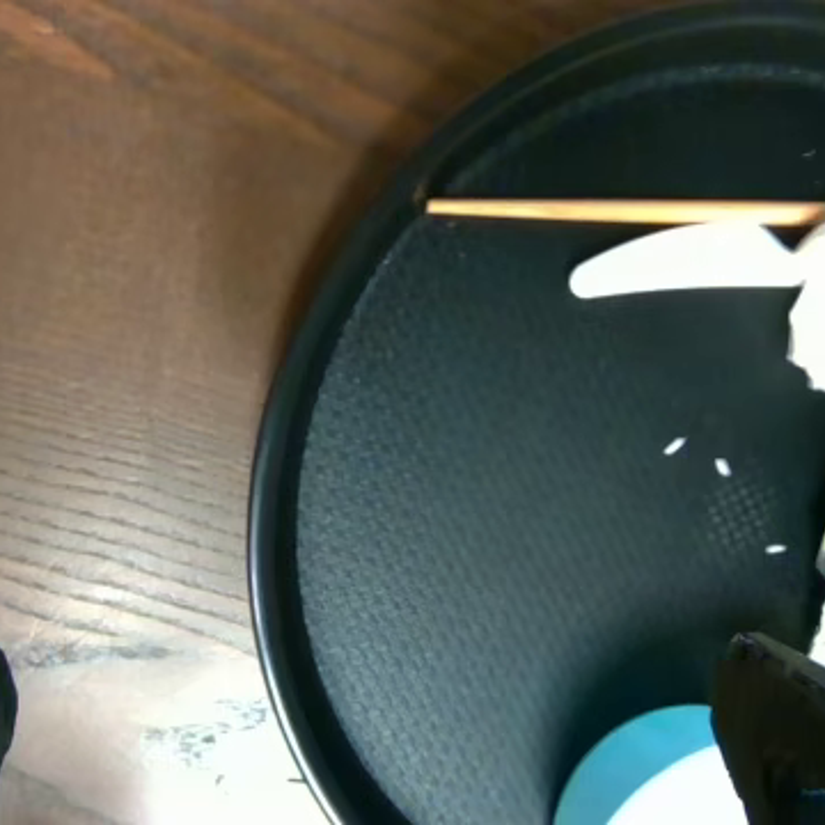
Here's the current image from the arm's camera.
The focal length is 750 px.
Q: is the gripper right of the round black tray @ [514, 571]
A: No.
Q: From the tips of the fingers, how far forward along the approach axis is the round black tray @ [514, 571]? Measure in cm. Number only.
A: 14.5
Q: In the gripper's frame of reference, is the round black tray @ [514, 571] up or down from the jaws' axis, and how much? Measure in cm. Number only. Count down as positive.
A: 9.7
